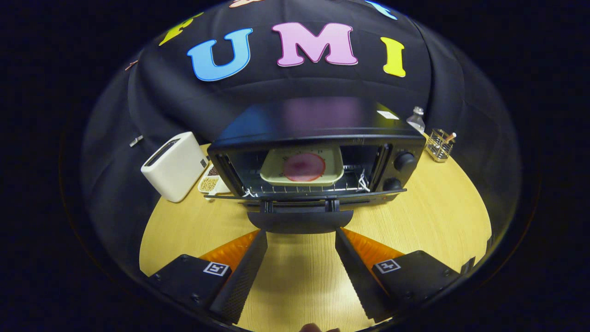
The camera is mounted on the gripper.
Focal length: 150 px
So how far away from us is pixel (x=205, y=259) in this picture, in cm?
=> 7.5
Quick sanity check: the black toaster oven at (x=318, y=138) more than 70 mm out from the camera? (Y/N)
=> Y.
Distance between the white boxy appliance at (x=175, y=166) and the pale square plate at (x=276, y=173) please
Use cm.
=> 28.5
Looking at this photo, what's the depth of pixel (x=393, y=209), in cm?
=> 26.4
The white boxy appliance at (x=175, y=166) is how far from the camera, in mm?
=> 297
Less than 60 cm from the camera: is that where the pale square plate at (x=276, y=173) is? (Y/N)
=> Y.
